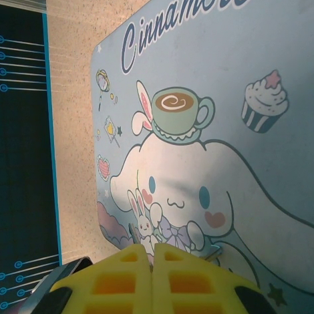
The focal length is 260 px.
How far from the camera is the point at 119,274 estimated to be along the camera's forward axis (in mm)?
71

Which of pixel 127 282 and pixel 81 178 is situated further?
pixel 81 178

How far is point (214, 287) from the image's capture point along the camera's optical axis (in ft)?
0.214

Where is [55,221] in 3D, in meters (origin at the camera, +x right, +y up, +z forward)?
(-0.268, -0.170, 0.675)

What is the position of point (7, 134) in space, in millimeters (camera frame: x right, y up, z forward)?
(-355, 55, 608)

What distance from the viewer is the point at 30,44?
629 mm

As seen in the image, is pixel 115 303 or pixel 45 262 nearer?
pixel 115 303

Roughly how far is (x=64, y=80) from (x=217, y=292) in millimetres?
504

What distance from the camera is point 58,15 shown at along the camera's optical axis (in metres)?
0.499

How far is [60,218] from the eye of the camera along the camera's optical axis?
592mm

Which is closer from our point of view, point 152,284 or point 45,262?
point 152,284

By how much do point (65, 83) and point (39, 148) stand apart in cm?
23.6

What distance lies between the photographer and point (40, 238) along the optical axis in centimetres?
65.6

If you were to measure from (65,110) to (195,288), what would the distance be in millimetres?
482

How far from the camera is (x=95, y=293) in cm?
6.5

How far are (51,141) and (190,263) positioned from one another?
0.646 m

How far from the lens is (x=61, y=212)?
577 mm
